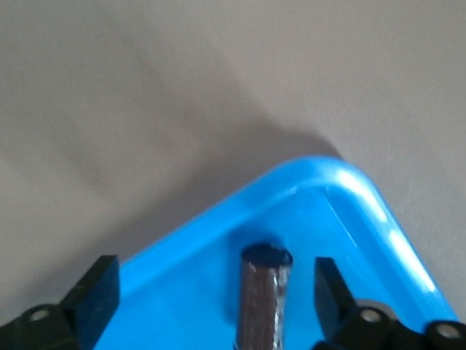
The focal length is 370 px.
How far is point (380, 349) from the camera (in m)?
0.093
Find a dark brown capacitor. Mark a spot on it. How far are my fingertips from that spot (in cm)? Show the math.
Where the fingertips would meet: pixel (216, 279), depth ~ 16.4 cm
Dark brown capacitor: pixel (267, 264), depth ~ 19.2 cm
Ahead = object depth - fingertip depth = 19.2 - 16.4 = 2.8 cm
Right of the fingertips ~ 2.5 cm
Down from the fingertips ~ 0.2 cm
Distance = sqrt(ahead**2 + right**2 + down**2) = sqrt(2.8**2 + 2.5**2 + 0.2**2) = 3.8 cm
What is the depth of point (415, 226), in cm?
21.2
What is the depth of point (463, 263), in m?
0.215
